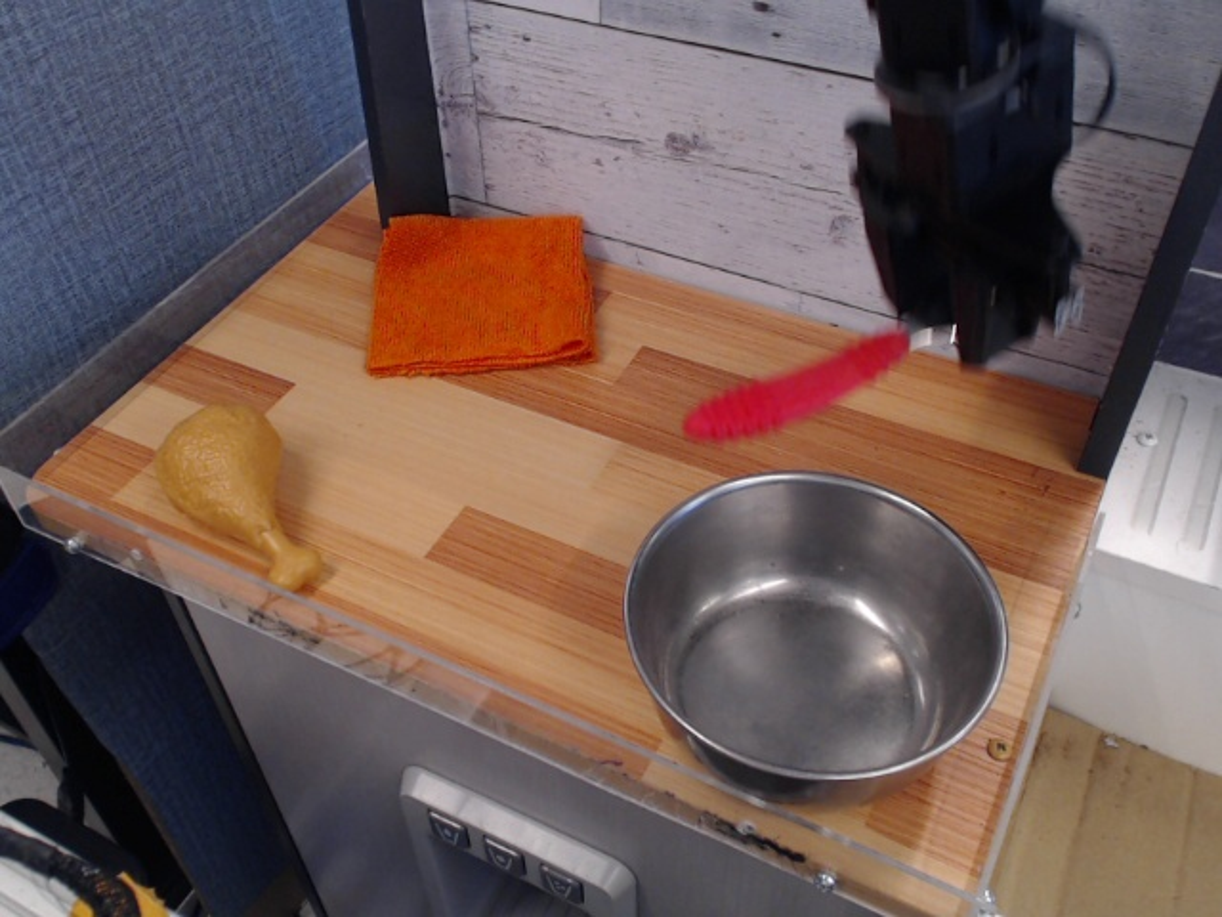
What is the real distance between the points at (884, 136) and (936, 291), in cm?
6.5
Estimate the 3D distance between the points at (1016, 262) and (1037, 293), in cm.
1.2
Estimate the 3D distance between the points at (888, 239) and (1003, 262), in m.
0.049
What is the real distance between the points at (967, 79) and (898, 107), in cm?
2.0
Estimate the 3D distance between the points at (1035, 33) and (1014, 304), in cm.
8.1
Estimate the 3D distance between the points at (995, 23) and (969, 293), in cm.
8.3
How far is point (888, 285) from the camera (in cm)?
41.9
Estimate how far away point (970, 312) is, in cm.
37.3
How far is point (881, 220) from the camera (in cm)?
39.3
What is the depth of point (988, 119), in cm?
33.7
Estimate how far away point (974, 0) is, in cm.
30.4
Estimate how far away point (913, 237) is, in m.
0.401
